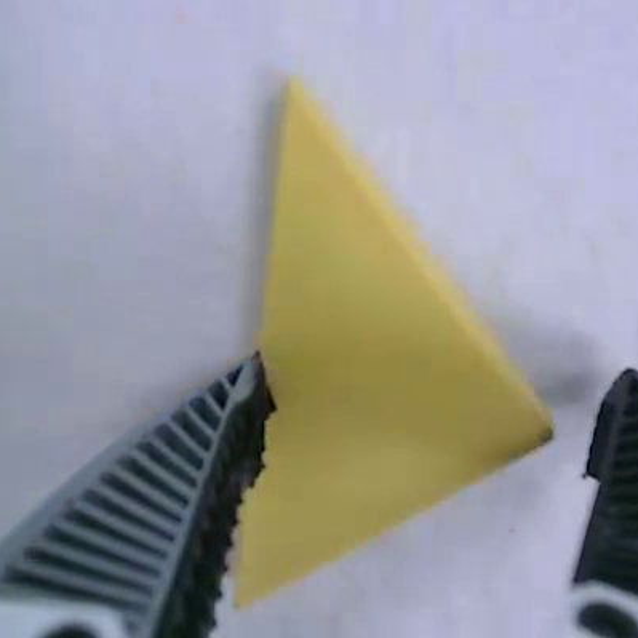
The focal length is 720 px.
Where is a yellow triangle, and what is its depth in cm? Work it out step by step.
Pixel: (402, 402)
Endpoints: (261, 343), (514, 369)
Apparent size = √((514 - 261)² + (369 - 343)²) = 254 px
Physical size ≈ 4.2 cm
Distance = focal length × physical size / apparent size = 720 × 4.2 / 254 = 11.9 cm
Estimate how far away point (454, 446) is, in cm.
11.9
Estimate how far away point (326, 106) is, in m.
0.114
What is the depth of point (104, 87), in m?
0.117
